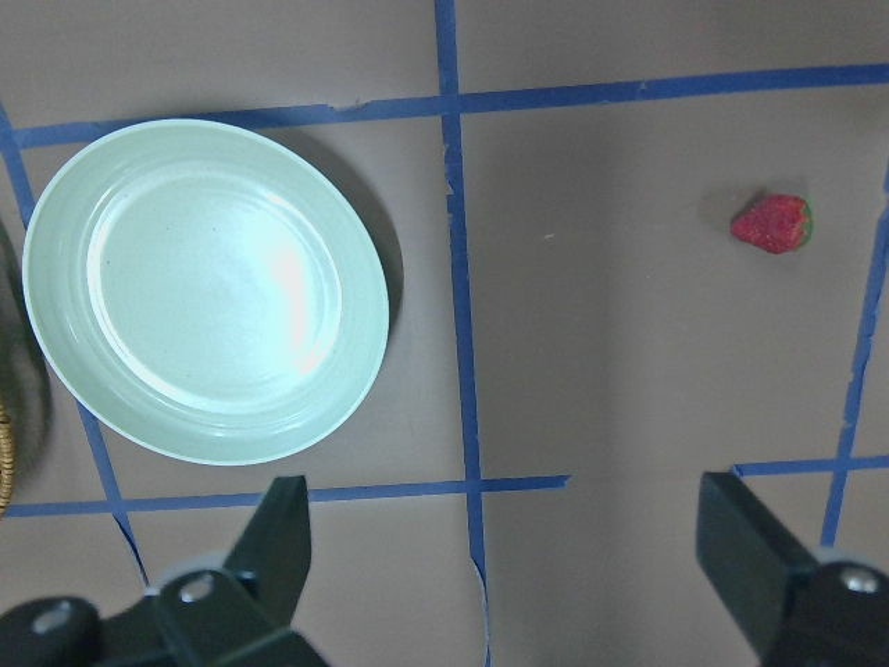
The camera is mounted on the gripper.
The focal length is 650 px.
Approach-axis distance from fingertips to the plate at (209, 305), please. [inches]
8.4 inches
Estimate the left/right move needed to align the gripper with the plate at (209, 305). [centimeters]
left: 15.7 centimeters
